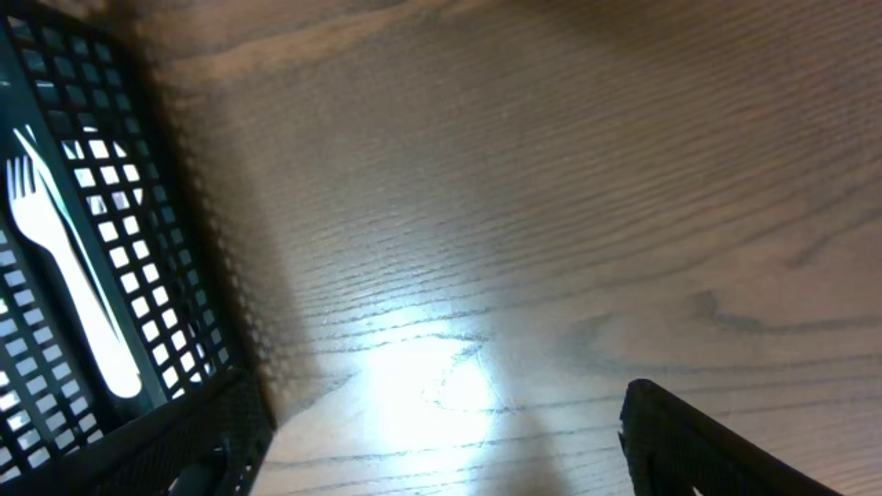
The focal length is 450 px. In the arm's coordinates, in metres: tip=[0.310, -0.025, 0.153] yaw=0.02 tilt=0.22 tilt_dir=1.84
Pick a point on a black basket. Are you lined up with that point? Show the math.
Black basket: at (75, 102)
Spot straight below the gripper: (454, 246)
Gap right in the picture: about -0.167 m
Gap up in the picture: about 0.073 m
Picture right, in the arm's axes = (cos(yaw), sin(yaw)) = (cos(0.02), sin(0.02)) = (1.000, 0.020)
Picture up, in the arm's axes = (-sin(yaw), cos(yaw)) = (-0.020, 1.000)
Move = gap right * picture right + gap up * picture up = -0.167 * (1.000, 0.020) + 0.073 * (-0.020, 1.000) = (-0.168, 0.070) m
Goal = tip + move = (0.310, -0.025) + (-0.168, 0.070) = (0.142, 0.045) m
Length of the move = sqrt((-0.168)^2 + 0.070^2) = 0.182 m
Lined up (within 0.02 m)? 0.182 >= 0.02, so no
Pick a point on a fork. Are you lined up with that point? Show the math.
Fork: at (35, 214)
Spot straight below the gripper: (454, 246)
Gap right in the picture: about -0.245 m
Gap up in the picture: about 0.015 m
Picture right, in the arm's axes = (cos(yaw), sin(yaw)) = (cos(0.02), sin(0.02)) = (1.000, 0.020)
Picture up, in the arm's axes = (-sin(yaw), cos(yaw)) = (-0.020, 1.000)
Move = gap right * picture right + gap up * picture up = -0.245 * (1.000, 0.020) + 0.015 * (-0.020, 1.000) = (-0.245, 0.010) m
Goal = tip + move = (0.310, -0.025) + (-0.245, 0.010) = (0.065, -0.015) m
Length of the move = sqrt((-0.245)^2 + 0.010^2) = 0.245 m
Lined up (within 0.02 m)? 0.245 >= 0.02, so no
